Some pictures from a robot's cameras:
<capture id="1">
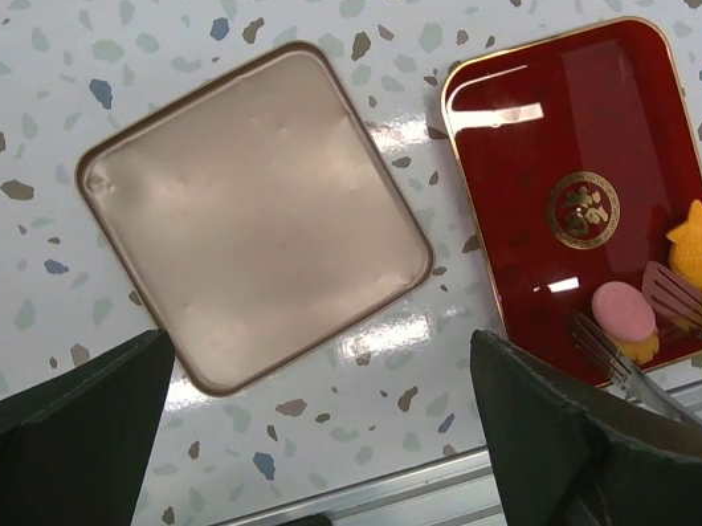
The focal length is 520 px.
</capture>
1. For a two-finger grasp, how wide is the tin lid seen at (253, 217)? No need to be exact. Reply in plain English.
In reality, the tin lid seen at (253, 217) is 7in wide.
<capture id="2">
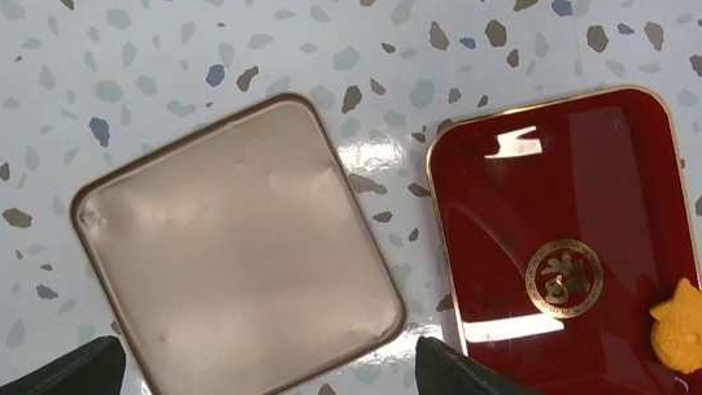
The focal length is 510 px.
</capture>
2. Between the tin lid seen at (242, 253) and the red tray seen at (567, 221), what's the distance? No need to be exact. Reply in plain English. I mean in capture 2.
Taking depth into account, the tin lid seen at (242, 253) and the red tray seen at (567, 221) are 9in apart.
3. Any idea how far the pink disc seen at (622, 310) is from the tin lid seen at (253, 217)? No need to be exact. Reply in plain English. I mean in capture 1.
The estimated distance from the tin lid seen at (253, 217) to the pink disc seen at (622, 310) is 10in.
